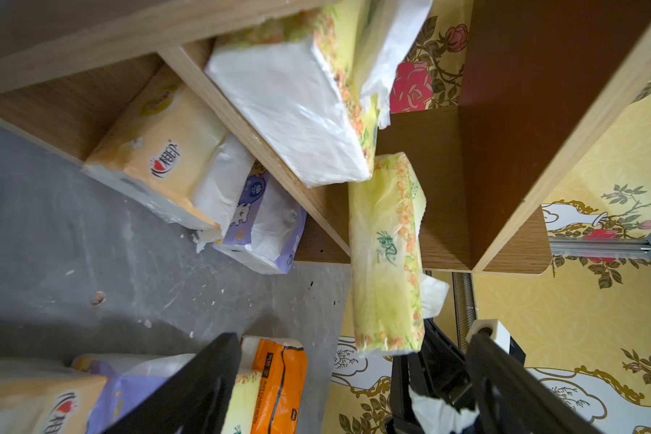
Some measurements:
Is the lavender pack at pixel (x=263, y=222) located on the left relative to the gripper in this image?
Yep
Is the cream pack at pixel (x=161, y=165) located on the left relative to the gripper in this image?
Yep
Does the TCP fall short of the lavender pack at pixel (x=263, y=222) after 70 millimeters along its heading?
Yep
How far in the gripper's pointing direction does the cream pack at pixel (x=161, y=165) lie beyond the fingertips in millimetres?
112
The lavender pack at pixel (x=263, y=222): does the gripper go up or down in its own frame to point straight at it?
down
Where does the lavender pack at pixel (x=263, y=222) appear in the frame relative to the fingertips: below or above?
Above
